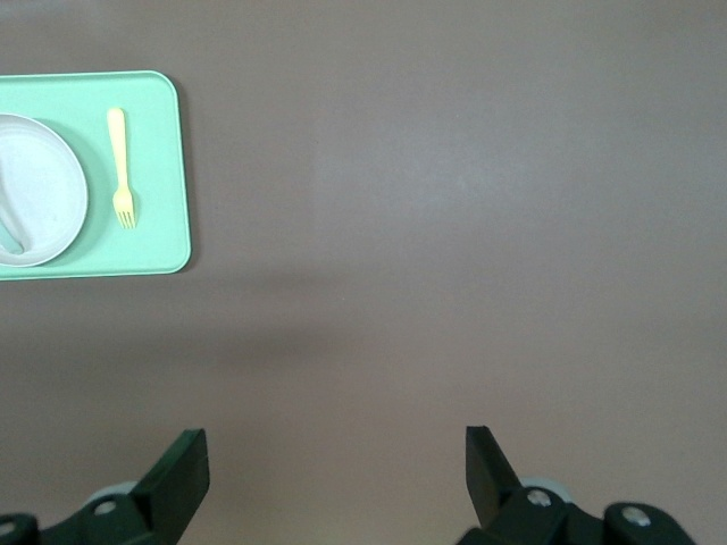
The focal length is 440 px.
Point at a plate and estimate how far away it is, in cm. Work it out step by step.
Pixel: (51, 183)
Edges: (44, 125), (44, 263)
Apparent span = 263 - 125 = 138 px
Actual span: about 18.4 cm
Distance from the camera = focal length * actual span / apparent span = 440 * 18.4 / 138 = 58.7 cm
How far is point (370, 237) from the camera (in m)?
0.603
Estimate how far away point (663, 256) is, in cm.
60.5
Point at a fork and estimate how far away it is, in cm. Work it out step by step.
Pixel: (122, 169)
Edges: (114, 108), (125, 227)
Apparent span = sqrt((125 - 114)^2 + (227 - 108)^2) = 120 px
Actual span: about 15.7 cm
Distance from the camera = focal length * actual span / apparent span = 440 * 15.7 / 120 = 57.6 cm
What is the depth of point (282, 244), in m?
0.604
